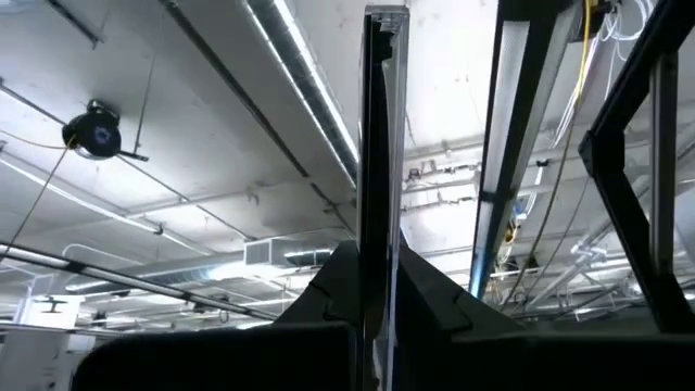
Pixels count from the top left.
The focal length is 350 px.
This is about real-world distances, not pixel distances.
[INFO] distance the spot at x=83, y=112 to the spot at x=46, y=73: 29 centimeters
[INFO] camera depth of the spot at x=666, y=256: 51 centimeters
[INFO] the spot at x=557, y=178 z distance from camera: 314 centimeters
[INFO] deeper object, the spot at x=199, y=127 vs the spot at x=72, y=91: The spot at x=199, y=127
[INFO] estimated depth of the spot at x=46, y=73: 186 centimeters
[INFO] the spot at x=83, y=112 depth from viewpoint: 211 centimeters
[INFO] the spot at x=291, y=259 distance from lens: 411 centimeters
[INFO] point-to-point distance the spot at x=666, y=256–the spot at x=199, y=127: 247 centimeters
